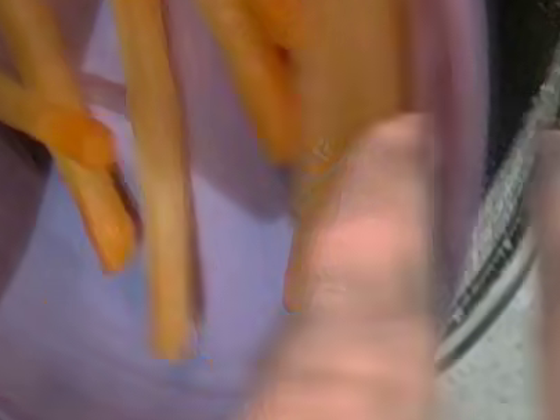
### Find the distance between pixel (61, 393) and the camera.
19.1 centimetres

### Let me know the depth of pixel (28, 3).
18.1 centimetres

### In this picture, how far from the camera is pixel (127, 260)?
18.6 centimetres

### What depth does the camera see pixel (18, 362) at?
19.8 centimetres

### How distant is pixel (28, 3) from pixel (61, 393)?
7.9 centimetres

### Work out how far pixel (181, 216) is from the camera's viewpoint.
17.3 centimetres

